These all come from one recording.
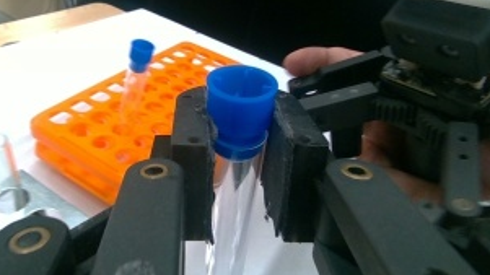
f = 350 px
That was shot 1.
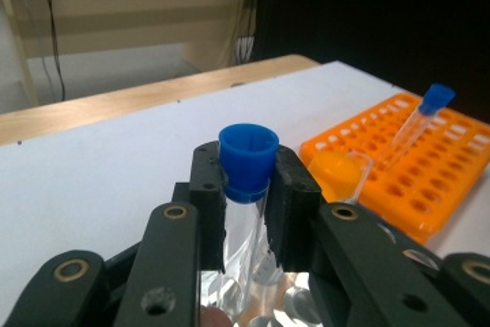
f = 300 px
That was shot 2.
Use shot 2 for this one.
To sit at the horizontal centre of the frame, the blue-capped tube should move left.
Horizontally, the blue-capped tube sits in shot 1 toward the left.
